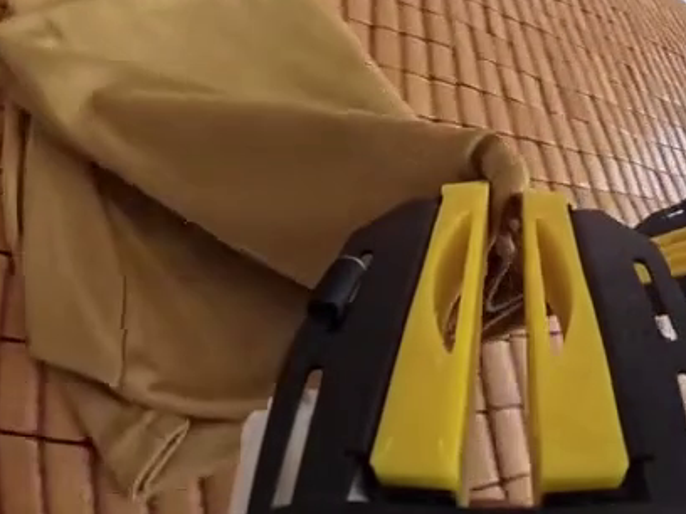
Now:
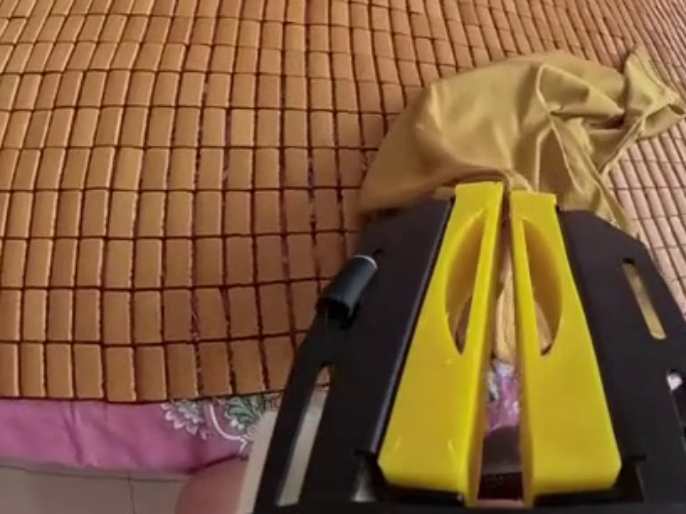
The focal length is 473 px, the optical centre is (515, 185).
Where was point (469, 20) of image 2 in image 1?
[579, 116]
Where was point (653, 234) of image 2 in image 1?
out of view
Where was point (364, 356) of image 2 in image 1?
on the gripper
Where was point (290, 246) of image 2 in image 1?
out of view
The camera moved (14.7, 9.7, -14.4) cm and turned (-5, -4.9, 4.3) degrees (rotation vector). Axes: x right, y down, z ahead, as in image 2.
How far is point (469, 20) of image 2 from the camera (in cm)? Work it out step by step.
Match in image 1: (579, 116)
Lens distortion: small
Corrected for the turn = (579, 116) rotated by (5, 4.9, -4.3) degrees = (615, 65)
Parallax in x = 615 - 469 = 146 px
Pixels from centre = 615 - 515 = 100 px
Depth = (focal length * move right - pixels from centre * move ahead) / parallax = (473 * 14.7 - 100 * (-14.4)) / 146 = (6953.1 - (-1440)) / 146 = 8393.1 / 146 = 57.5 cm
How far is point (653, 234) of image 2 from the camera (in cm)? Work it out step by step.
Match in image 1: out of view, so can't triangulate
Estimated depth: about 52.8 cm
